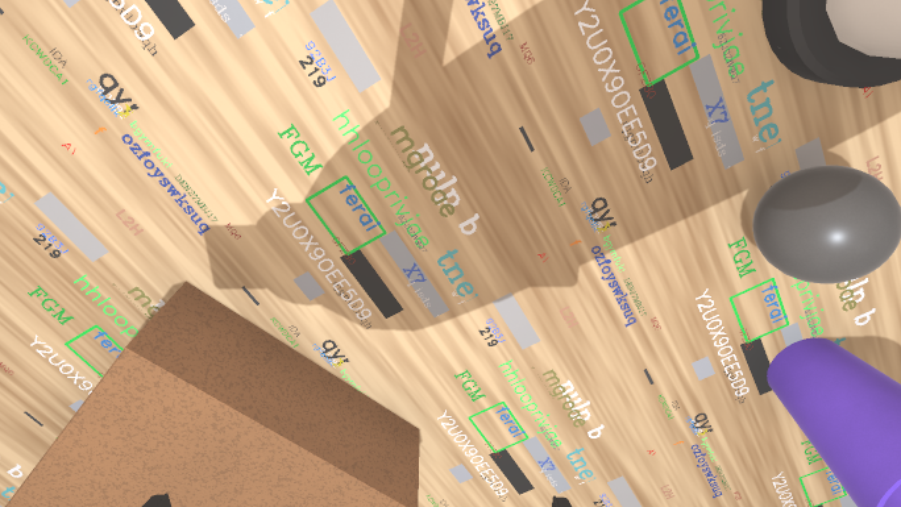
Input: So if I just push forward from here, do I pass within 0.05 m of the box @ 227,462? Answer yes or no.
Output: no
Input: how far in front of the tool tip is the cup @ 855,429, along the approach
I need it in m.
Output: 0.096
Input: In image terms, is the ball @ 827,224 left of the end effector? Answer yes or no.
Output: no
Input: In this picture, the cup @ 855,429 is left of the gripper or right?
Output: right
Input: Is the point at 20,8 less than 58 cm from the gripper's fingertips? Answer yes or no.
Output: yes
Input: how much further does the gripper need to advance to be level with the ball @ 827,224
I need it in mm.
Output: 106
